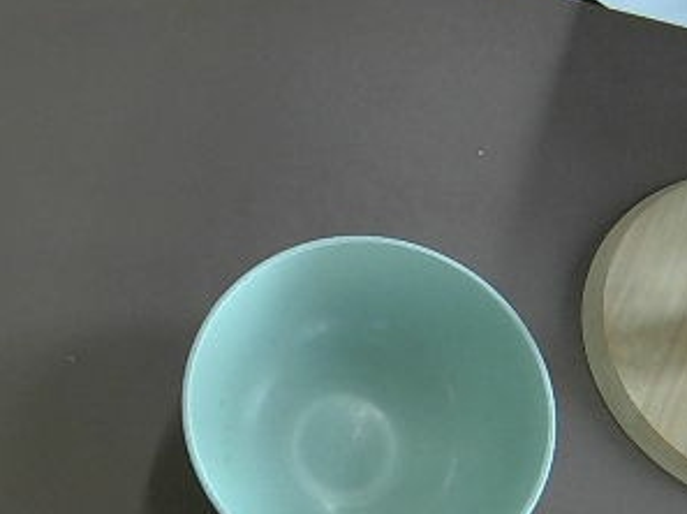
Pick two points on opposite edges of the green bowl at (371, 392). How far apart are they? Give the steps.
Real span ≈ 13.3 cm
Edge pixels: (183, 414), (553, 414)
Apparent span = 553 - 183 = 370 px
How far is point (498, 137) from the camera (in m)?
0.490
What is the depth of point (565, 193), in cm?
48.0
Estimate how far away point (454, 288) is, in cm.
40.8
